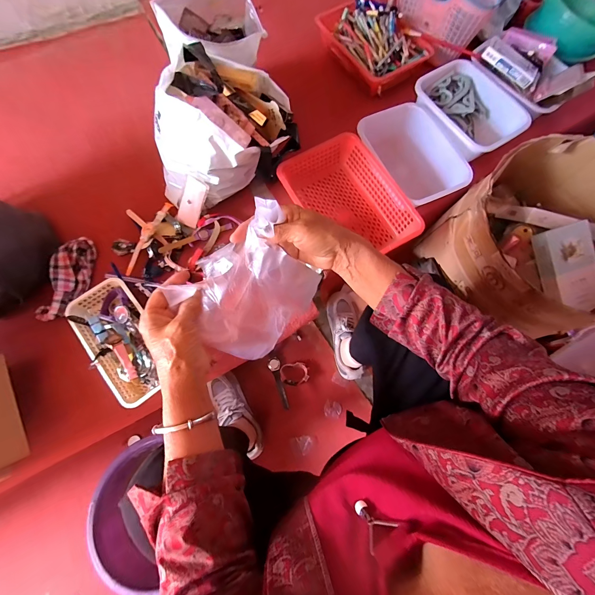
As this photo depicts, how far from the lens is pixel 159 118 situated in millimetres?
559

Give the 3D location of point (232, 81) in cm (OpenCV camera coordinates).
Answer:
(-13.6, -45.3, 57.7)

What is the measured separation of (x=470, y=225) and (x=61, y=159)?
1.083 metres

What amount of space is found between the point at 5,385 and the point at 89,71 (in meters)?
0.968

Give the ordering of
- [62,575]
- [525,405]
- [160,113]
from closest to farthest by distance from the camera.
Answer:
[525,405]
[160,113]
[62,575]

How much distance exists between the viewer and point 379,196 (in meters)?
0.718

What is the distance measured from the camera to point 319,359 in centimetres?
79.3

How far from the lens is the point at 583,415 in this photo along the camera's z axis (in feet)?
0.630

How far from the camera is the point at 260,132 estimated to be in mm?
605

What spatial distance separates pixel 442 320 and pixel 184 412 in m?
0.297

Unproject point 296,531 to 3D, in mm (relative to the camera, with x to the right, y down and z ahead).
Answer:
(-1, 220, 258)

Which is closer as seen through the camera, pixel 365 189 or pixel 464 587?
pixel 464 587

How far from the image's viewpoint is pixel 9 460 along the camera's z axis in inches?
18.89

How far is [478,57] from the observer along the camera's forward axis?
2.617 ft

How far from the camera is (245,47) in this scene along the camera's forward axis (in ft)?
1.923

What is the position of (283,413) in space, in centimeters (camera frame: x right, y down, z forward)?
(-3.9, 31.3, 74.3)

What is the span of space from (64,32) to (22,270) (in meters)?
0.964

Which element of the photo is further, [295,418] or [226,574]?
[295,418]

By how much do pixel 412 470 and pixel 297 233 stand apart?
25.7cm

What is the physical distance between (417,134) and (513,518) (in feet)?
2.835

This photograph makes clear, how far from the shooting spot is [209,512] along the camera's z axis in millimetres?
260

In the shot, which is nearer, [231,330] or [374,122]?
[231,330]

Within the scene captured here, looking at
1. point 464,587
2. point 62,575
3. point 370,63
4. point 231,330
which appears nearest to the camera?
point 464,587
